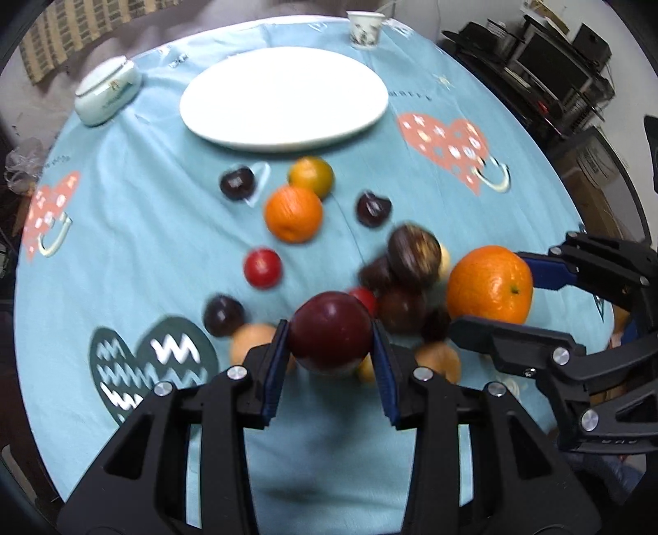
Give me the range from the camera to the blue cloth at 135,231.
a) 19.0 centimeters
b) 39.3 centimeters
a
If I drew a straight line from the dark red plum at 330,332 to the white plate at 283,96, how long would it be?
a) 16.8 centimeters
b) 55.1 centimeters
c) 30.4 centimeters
c
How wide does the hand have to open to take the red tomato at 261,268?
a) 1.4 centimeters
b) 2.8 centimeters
b
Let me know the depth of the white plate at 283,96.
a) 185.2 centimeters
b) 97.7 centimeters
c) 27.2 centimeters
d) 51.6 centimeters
c
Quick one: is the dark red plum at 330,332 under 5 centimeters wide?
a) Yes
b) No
a
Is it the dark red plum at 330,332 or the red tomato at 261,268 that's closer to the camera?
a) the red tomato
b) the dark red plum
b
